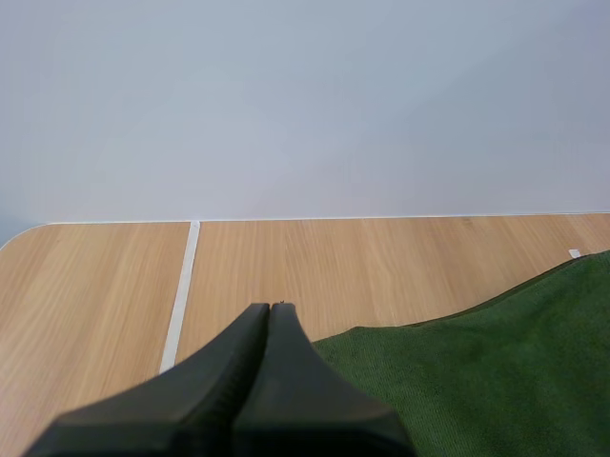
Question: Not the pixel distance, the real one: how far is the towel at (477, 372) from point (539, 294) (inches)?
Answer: Roughly 4.1 in.

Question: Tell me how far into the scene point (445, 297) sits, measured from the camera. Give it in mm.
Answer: 386 mm, roughly.

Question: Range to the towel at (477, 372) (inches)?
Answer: About 12.5 in.

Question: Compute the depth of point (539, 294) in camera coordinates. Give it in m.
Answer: That's 0.354 m.

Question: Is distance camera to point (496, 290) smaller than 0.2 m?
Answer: No

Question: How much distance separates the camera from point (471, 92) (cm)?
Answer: Maybe 33.8 cm.

